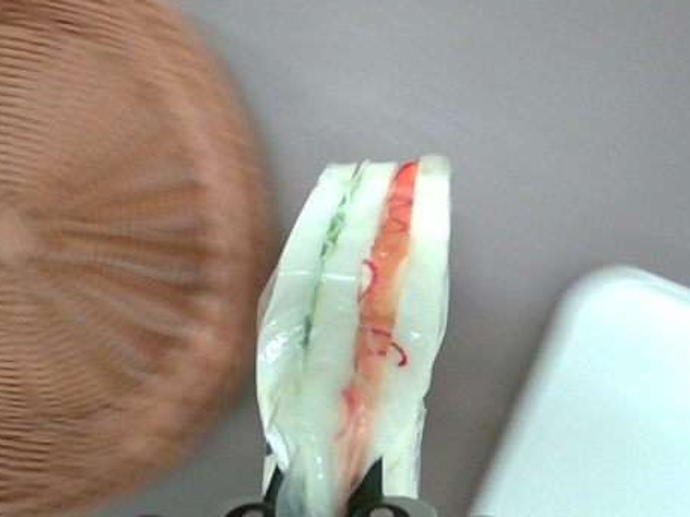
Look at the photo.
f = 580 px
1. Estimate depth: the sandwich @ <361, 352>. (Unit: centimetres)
14 cm or so.
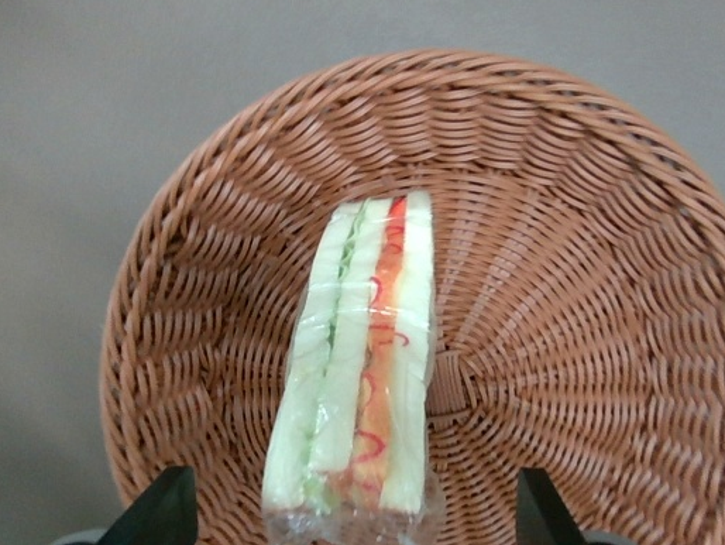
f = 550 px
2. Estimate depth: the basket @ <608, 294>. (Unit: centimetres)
26 cm or so.
